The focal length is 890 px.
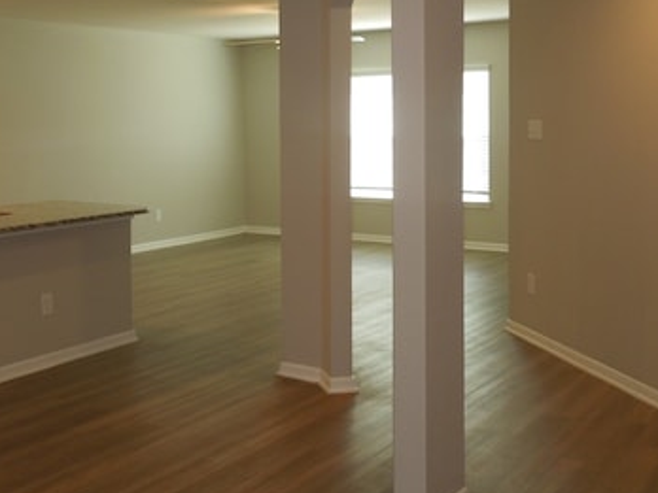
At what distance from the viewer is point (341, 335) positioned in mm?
4740

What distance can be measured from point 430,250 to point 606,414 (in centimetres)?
187

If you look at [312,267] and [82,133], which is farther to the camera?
[82,133]

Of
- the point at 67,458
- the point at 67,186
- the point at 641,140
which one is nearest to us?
the point at 67,458

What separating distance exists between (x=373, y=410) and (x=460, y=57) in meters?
1.95

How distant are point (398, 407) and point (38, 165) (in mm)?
6068

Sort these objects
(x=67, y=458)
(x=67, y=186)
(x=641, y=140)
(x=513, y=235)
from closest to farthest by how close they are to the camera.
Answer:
1. (x=67, y=458)
2. (x=641, y=140)
3. (x=513, y=235)
4. (x=67, y=186)

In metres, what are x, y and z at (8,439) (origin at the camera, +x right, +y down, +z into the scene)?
(-1.46, 0.88, 3.99)

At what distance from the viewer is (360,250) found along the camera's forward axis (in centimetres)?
973

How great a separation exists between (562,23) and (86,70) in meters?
5.15

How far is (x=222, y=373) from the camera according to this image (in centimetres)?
504

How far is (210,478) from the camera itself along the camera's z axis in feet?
11.9

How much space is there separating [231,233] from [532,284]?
568 centimetres

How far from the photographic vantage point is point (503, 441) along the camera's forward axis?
162 inches

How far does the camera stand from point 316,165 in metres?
4.70

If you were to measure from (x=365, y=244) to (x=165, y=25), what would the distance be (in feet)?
11.0

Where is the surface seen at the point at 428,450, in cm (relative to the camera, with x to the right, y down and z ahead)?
(33, 69, 317)

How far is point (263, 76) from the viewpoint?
1089cm

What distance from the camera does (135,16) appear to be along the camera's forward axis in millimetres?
7838

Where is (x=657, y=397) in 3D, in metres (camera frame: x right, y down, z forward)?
(1.59, 0.73, 4.66)

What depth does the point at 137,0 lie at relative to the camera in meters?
6.83

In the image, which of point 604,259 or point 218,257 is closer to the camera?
point 604,259

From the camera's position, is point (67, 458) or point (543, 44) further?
point (543, 44)
